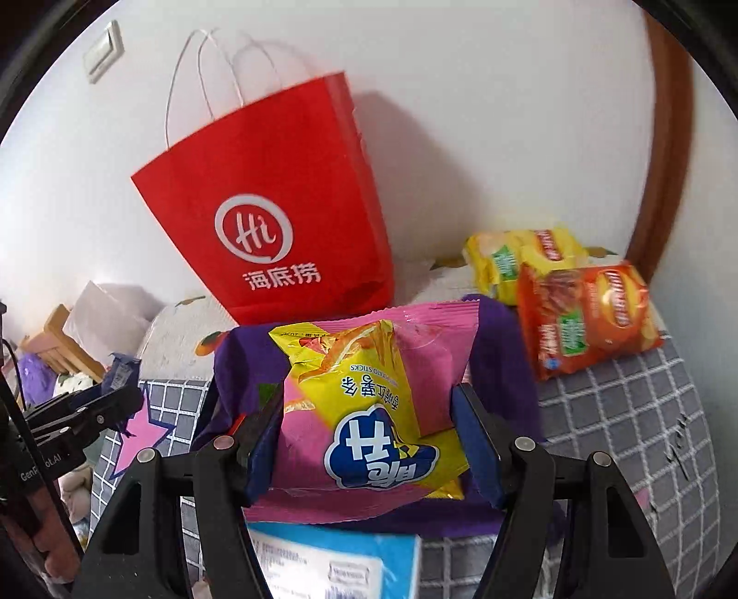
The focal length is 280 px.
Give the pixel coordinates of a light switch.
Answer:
(104, 53)

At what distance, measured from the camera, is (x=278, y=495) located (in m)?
0.086

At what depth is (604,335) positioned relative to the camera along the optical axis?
0.216 meters

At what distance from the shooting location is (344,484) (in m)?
0.083

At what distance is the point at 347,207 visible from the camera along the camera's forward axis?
23.4 cm

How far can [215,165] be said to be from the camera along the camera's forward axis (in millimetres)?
194

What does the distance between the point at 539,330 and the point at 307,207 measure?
242 millimetres

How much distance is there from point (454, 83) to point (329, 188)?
0.657 feet

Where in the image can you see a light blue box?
(332, 567)

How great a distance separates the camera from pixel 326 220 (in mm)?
242

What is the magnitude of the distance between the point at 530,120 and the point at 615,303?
23.9 cm

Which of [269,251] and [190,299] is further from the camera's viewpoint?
[190,299]

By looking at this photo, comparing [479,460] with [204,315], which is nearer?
[479,460]

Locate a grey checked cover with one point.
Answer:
(623, 415)

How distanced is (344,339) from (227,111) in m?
0.338

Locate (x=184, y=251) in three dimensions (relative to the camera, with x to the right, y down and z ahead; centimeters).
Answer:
(-21.9, -7.2, 27.0)

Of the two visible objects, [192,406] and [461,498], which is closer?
[461,498]

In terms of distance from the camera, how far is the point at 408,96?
0.819 ft

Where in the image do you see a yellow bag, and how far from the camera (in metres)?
(520, 258), 0.290 metres

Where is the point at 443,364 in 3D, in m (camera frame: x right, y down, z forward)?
(0.028, 0.021, 0.112)

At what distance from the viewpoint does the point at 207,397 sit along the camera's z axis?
28.0 centimetres
